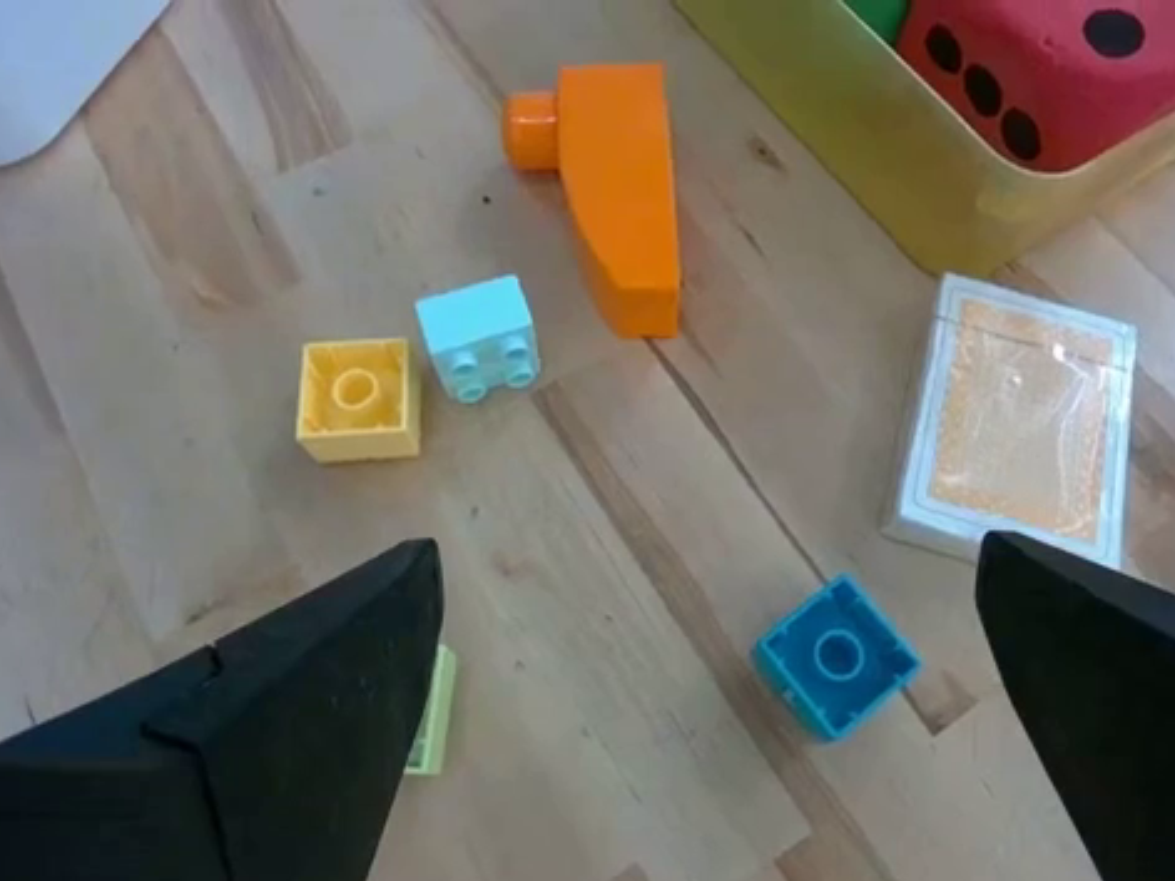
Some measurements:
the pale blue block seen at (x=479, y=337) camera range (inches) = 9
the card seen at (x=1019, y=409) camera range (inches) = 10
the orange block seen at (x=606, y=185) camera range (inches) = 10
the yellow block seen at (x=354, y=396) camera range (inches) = 10
